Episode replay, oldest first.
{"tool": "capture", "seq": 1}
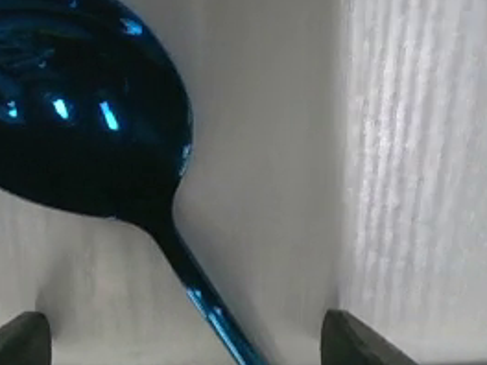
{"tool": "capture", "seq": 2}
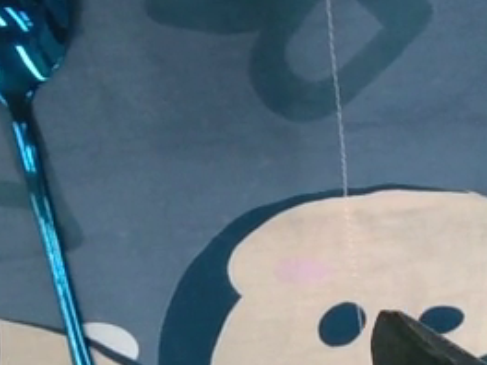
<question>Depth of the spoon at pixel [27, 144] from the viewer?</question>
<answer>18.9 cm</answer>
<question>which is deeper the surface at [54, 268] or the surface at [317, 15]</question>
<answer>the surface at [54, 268]</answer>
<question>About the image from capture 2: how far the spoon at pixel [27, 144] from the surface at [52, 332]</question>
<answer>7.1 cm</answer>
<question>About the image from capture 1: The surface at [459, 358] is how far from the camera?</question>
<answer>15.7 cm</answer>
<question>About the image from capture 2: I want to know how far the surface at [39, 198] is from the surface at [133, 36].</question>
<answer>5.4 cm</answer>
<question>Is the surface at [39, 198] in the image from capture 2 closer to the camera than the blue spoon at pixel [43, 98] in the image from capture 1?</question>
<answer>no</answer>
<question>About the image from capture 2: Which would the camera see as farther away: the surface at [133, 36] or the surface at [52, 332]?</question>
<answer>the surface at [52, 332]</answer>
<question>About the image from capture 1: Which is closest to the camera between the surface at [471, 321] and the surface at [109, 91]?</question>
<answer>the surface at [109, 91]</answer>
